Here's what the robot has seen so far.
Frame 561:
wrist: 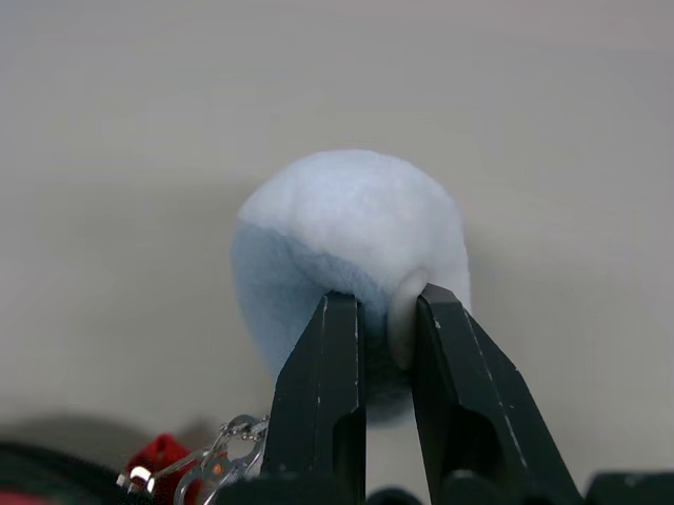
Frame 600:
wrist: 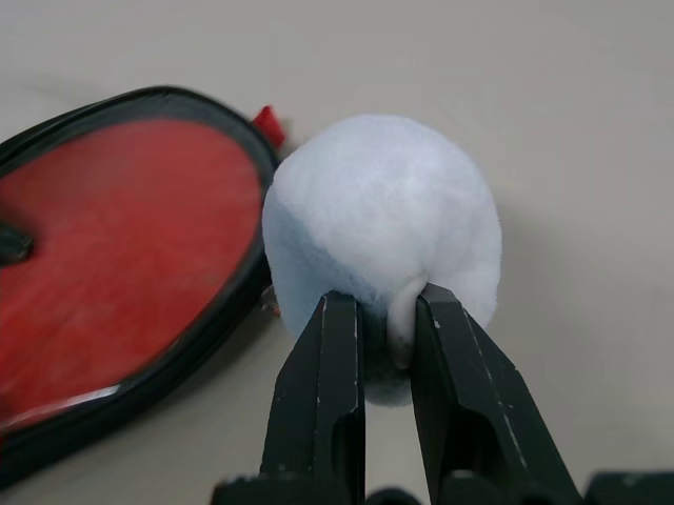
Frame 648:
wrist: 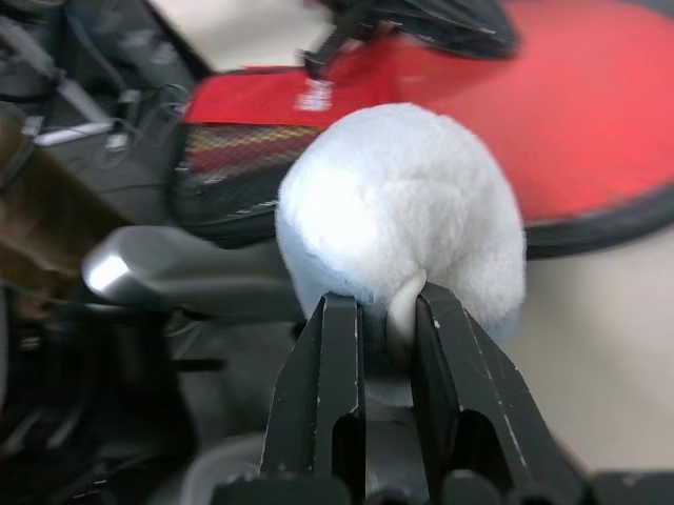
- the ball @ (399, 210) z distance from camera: 3 in
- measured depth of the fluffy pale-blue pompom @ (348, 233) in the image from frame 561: 3 in
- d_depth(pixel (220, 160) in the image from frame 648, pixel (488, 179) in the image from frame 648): 5 in
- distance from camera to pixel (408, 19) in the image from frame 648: 8 in
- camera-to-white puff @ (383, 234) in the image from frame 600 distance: 3 in
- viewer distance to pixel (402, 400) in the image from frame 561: 3 in
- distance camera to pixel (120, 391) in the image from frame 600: 6 in
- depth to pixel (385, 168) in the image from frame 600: 4 in
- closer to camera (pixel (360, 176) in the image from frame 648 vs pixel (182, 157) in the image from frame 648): pixel (360, 176) in the image from frame 648
